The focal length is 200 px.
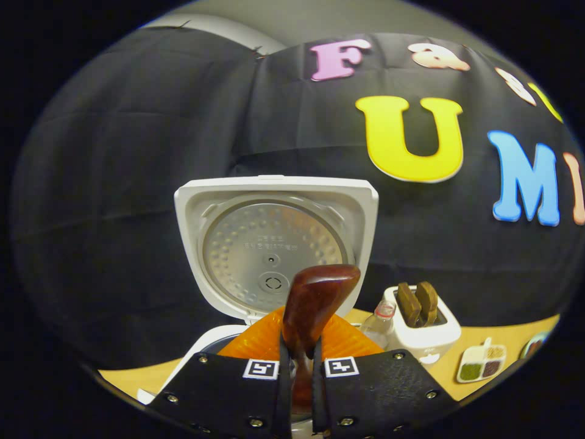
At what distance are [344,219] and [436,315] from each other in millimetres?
258

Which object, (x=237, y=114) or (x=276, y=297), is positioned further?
(x=237, y=114)

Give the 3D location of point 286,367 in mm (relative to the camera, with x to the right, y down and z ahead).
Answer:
(-4, 75, 64)

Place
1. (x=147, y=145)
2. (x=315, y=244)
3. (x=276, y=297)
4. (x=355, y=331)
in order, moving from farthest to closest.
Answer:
(x=147, y=145) → (x=276, y=297) → (x=315, y=244) → (x=355, y=331)

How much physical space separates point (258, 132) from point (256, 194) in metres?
0.602

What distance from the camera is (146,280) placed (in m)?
0.660

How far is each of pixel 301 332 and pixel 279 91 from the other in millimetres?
841

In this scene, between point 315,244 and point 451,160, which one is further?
point 451,160

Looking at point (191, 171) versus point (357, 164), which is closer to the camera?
point (357, 164)

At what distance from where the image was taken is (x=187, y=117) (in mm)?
670

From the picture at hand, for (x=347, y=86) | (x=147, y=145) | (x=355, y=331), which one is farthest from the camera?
(x=147, y=145)

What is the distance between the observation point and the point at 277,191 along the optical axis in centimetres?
17.9

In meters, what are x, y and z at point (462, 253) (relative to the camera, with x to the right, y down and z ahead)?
(0.456, 0.102, 0.368)

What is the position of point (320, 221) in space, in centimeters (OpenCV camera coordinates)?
(2.6, 0.2, 18.4)

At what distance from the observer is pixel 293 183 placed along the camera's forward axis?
0.564 ft

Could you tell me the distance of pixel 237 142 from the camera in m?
0.684

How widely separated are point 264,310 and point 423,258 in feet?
1.442

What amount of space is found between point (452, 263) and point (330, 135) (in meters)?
0.562

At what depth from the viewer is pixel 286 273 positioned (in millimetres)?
212

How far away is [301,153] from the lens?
0.601 meters

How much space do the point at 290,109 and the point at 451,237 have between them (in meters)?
0.697

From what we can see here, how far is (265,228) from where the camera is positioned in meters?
0.194

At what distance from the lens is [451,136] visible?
0.355 metres
